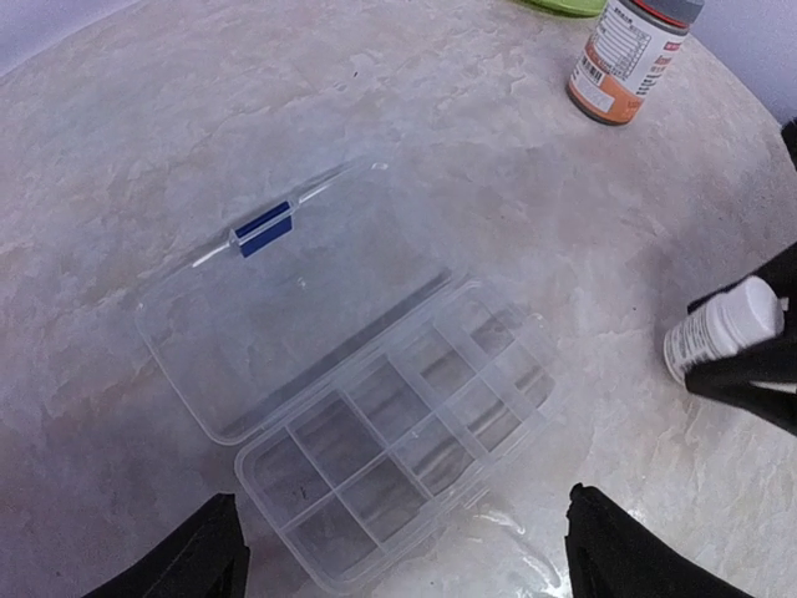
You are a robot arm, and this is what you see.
Q1. Going by the picture, should the small white bottle at <740, 318> be shifted right or left to make it more off-centre?
A1. Right.

Q2. If you nudge a selection box from the small white bottle at <740, 318> to the lid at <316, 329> on this image using arrow keys, do you press left or right?
A2. Left.

